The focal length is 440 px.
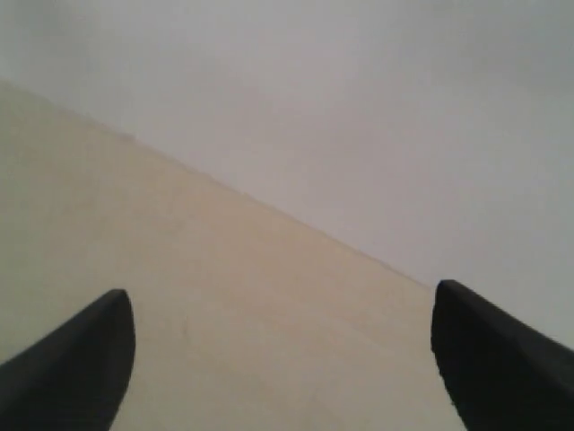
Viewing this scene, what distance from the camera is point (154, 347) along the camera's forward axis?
1.457 ft

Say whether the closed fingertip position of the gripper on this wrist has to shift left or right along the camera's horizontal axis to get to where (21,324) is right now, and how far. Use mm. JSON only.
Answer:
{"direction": "left", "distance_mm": 243}

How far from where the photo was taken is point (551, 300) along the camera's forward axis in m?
0.595

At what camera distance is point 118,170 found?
1.834ft

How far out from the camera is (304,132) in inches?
20.93

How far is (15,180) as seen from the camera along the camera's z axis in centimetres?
49.7

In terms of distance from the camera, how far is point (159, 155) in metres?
0.599

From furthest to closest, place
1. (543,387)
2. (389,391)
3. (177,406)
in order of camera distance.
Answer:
(389,391) → (177,406) → (543,387)

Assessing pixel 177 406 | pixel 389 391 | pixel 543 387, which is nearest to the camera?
pixel 543 387

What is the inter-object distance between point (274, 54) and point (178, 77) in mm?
125

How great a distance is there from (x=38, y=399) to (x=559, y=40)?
476 millimetres

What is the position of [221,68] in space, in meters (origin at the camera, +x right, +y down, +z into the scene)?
(-0.072, -0.146, 0.503)

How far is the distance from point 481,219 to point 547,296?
159 millimetres

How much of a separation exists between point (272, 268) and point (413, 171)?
21.0cm

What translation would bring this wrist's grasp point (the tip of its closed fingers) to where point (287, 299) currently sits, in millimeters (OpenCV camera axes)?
(0, 91, 421)

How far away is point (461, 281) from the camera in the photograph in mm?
623

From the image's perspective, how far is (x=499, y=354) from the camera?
0.086 meters

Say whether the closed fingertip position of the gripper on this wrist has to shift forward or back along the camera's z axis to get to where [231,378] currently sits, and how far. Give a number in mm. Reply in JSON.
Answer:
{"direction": "forward", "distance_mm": 337}

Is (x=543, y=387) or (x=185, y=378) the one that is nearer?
(x=543, y=387)

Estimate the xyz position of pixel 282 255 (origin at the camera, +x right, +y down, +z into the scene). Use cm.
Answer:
(-0.4, 7.6, 57.9)

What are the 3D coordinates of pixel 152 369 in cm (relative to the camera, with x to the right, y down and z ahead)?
(-12.9, 16.6, 43.0)

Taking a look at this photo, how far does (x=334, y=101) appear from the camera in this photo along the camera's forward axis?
0.497 m

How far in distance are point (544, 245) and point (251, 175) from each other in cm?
37.4

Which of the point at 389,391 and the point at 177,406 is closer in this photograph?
the point at 177,406

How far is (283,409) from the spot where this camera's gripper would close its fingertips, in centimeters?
38.7

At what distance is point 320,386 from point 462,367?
424 millimetres

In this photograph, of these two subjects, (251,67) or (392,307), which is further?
(392,307)
